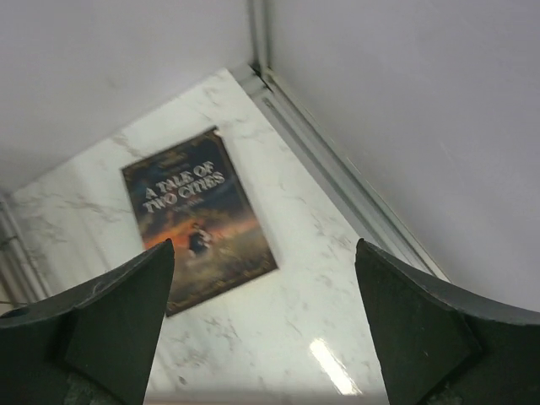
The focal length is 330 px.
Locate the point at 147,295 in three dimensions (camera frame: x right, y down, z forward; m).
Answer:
(-0.043, 0.033, 0.116)

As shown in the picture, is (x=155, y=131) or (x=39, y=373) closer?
(x=39, y=373)

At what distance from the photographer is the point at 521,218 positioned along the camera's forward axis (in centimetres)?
28.2

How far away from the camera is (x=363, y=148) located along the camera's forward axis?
446 millimetres

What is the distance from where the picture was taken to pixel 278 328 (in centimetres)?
39.7

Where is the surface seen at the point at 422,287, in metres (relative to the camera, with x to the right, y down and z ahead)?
(0.043, 0.023, 0.091)

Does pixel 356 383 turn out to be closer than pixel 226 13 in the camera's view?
Yes

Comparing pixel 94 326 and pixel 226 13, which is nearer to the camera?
pixel 94 326

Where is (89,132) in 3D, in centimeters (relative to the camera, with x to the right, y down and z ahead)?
(-25.1, -9.9, 45.8)

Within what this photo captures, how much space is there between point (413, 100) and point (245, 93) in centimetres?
26.6

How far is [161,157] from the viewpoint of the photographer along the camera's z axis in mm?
447

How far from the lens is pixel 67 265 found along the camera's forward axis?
0.429 m

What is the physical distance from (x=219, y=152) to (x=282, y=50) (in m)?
0.180

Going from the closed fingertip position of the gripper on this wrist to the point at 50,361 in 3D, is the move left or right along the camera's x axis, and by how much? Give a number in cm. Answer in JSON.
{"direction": "left", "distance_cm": 4.1}

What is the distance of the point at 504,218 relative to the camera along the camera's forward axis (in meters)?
0.299

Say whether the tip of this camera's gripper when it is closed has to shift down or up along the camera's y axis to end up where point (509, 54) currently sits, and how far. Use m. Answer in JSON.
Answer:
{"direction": "up", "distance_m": 0.117}

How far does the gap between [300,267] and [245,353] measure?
122 millimetres

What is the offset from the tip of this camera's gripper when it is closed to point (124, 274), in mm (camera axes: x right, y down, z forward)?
(-43, 2, -46)

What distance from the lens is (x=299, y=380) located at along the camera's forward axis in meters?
0.379

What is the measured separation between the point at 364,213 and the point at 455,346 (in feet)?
1.314

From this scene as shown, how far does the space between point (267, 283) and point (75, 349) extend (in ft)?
1.148

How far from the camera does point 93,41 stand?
1.177ft

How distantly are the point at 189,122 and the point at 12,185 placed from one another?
0.259m

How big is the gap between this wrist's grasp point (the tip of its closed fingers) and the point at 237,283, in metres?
0.259

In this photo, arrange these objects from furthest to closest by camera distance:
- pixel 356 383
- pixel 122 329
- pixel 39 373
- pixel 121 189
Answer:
pixel 121 189, pixel 356 383, pixel 122 329, pixel 39 373

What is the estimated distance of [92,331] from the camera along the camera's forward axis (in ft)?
0.263

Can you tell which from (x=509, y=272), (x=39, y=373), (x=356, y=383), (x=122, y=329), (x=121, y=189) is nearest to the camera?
(x=39, y=373)
